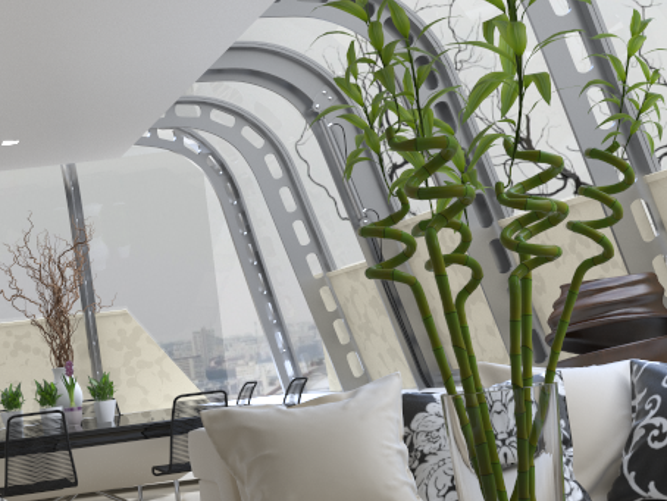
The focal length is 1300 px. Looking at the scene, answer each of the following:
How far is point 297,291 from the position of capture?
11848 mm

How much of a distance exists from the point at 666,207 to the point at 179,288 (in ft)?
22.1

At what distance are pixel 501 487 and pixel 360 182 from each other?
23.6 ft

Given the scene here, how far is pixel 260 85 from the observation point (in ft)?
30.3

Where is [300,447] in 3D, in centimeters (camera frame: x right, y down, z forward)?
(-9, 55, 358)

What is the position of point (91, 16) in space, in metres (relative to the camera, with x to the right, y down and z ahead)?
(-1.24, -1.19, 6.70)

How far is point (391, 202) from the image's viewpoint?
9.30 metres

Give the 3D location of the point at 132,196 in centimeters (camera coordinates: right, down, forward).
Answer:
(-188, -51, 1218)

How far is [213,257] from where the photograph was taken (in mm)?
12408

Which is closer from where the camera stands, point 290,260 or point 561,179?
point 561,179

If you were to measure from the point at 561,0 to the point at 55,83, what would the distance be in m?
3.14

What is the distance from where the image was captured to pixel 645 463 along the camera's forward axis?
148 inches

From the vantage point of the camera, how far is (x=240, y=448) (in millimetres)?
3693

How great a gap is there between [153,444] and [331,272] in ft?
8.98

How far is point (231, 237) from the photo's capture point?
12.1 metres

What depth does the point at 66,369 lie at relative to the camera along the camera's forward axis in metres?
9.33

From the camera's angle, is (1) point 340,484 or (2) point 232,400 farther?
(2) point 232,400

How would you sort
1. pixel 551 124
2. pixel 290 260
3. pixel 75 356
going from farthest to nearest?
pixel 75 356
pixel 290 260
pixel 551 124

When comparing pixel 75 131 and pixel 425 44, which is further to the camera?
pixel 75 131

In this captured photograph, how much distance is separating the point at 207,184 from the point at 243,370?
1864 millimetres

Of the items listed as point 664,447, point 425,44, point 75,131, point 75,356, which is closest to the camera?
point 664,447

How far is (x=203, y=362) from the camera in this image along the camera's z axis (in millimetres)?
12585

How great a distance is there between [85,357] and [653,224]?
700 centimetres
